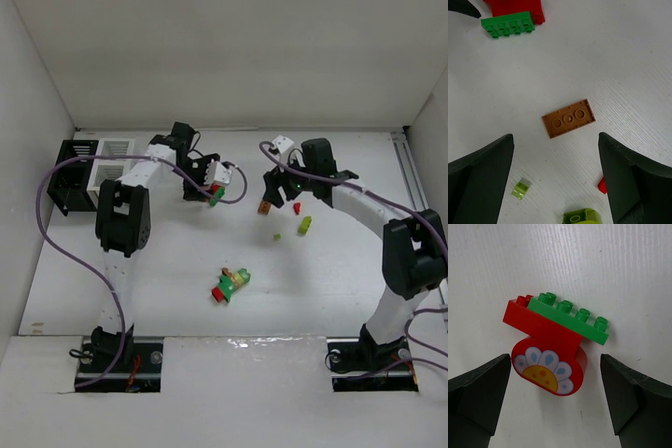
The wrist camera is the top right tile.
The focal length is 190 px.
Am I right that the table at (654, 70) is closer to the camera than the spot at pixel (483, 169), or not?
no
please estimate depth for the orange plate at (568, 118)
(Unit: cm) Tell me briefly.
The orange plate at (568, 118) lies at roughly 24.4 cm from the camera.
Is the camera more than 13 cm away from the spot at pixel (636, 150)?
yes
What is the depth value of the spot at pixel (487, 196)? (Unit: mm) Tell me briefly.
Along the camera's viewing axis, the spot at pixel (487, 196) is 98 mm out.
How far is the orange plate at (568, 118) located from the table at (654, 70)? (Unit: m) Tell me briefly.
The distance separating the orange plate at (568, 118) and the table at (654, 70) is roughly 0.133 m.
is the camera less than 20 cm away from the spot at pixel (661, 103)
no
